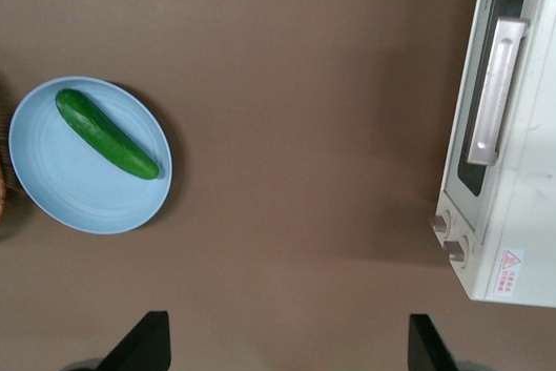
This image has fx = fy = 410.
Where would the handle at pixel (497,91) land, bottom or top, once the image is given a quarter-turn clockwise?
Bottom.

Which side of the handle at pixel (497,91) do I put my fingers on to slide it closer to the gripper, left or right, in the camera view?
Right.

